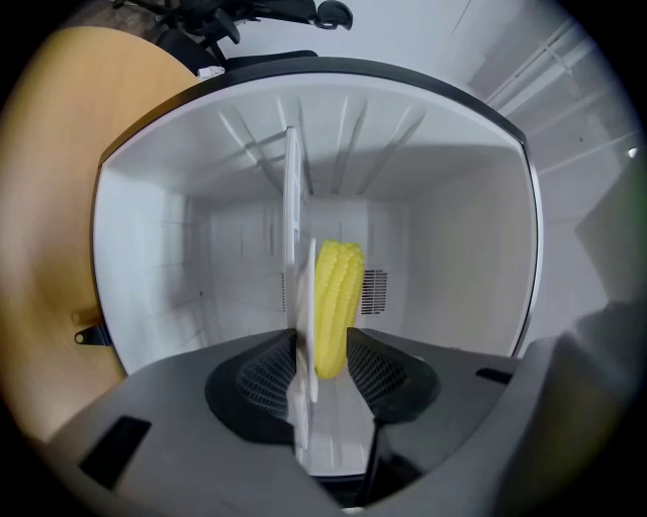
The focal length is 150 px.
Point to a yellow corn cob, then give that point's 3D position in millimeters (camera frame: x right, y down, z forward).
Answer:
(336, 304), at (9, 35, 112)

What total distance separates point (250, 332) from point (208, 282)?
0.411 ft

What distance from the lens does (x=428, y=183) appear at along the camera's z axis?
0.514ft

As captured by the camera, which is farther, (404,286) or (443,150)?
(404,286)

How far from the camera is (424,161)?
11.2 cm

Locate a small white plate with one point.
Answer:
(300,304)

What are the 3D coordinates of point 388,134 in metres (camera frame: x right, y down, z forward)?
(0.047, -0.089, 0.087)

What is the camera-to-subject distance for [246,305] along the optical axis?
260mm

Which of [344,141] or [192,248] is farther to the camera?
[192,248]

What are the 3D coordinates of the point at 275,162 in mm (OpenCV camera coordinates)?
(-46, -91, 128)

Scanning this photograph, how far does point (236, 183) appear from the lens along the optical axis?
0.163 metres

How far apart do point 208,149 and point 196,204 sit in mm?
158

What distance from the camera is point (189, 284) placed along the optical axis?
0.657 ft

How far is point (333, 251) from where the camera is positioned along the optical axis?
0.112 meters

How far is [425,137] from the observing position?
0.270 feet

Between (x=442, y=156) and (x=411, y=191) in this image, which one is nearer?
(x=442, y=156)

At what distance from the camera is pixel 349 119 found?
0.254ft

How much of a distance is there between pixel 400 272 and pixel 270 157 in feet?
0.862

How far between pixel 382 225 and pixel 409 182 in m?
0.096
